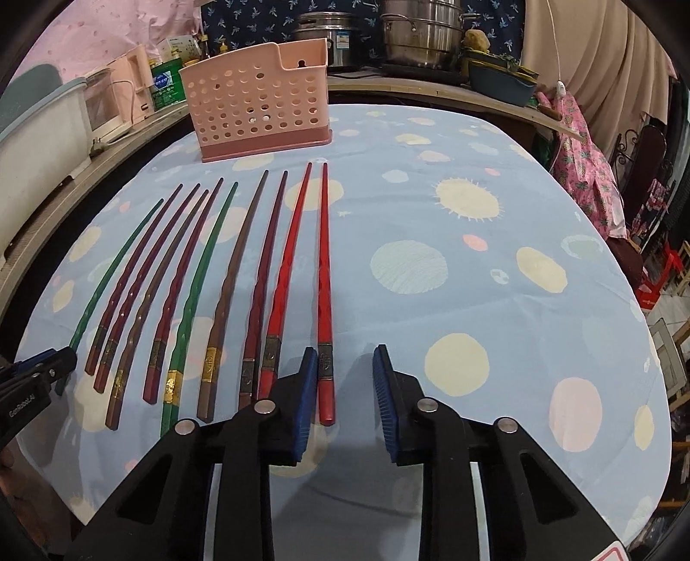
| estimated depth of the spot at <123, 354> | 12.7 cm |
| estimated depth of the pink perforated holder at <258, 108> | 25.4 cm |
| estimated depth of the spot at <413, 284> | 15.7 cm |
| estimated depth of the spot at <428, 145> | 29.2 cm |
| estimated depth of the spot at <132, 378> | 12.0 cm |
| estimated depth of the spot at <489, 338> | 13.1 cm |
